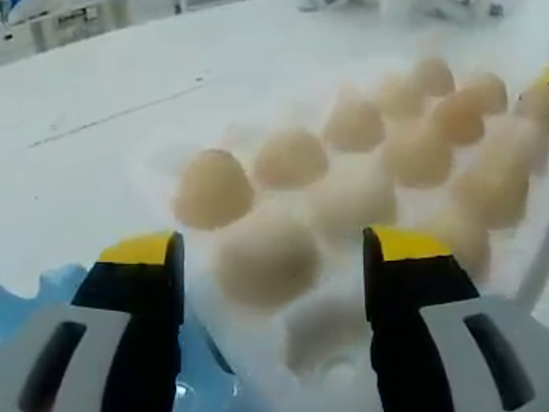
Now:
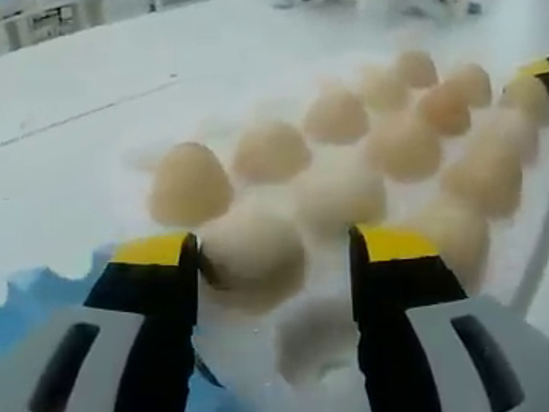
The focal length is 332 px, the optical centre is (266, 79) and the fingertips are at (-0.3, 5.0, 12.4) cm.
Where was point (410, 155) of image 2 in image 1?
[423, 163]
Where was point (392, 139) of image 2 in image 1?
[407, 147]
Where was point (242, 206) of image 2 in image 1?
[260, 211]
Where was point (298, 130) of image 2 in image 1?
[318, 138]
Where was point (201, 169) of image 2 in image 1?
[225, 175]
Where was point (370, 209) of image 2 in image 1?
[381, 215]
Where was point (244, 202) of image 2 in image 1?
[262, 206]
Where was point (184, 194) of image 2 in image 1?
[207, 198]
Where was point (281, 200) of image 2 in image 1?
[297, 205]
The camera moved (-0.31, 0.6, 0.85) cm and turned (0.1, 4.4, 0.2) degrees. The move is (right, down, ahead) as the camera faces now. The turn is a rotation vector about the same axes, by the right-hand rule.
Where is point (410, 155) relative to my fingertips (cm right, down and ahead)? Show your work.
Same point in image 1: (423, 163)
Lens distortion: too large to triangulate
Depth by eye ~ 15.6 cm
Right of the camera ~ 7.4 cm
Down from the camera ~ 3.9 cm
From the fingertips = (right, down, depth) - fingertips = (7.4, 3.9, 15.6) - (-0.3, 5.0, 12.4) = (7.7, -1.1, 3.2) cm
Is that point where the fingertips would close? no
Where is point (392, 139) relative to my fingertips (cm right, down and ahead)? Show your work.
Same point in image 1: (407, 147)
Lens distortion: too large to triangulate
Depth by eye ~ 16.2 cm
Right of the camera ~ 6.6 cm
Down from the camera ~ 3.1 cm
From the fingertips = (right, down, depth) - fingertips = (6.6, 3.1, 16.2) - (-0.3, 5.0, 12.4) = (6.9, -1.9, 3.8) cm
Is that point where the fingertips would close? no
